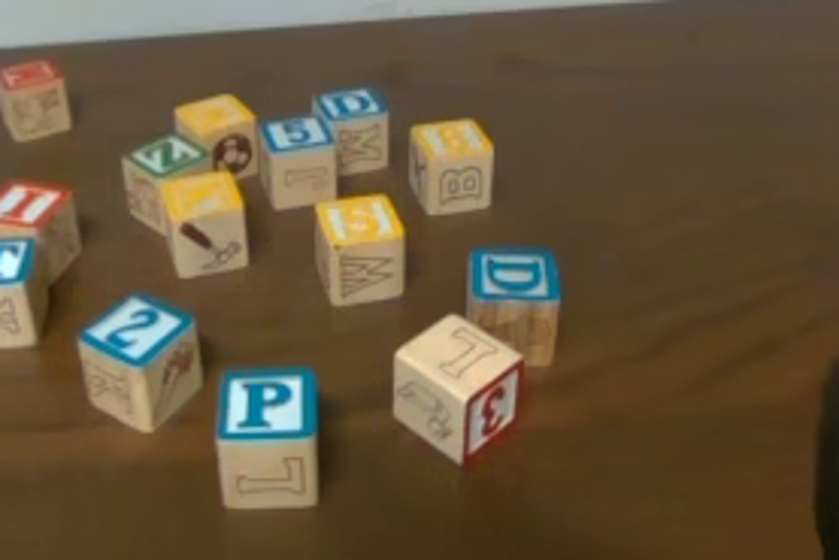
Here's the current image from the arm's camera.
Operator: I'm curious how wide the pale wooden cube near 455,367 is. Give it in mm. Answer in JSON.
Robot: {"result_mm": 42}
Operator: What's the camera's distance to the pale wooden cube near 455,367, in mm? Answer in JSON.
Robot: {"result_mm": 310}
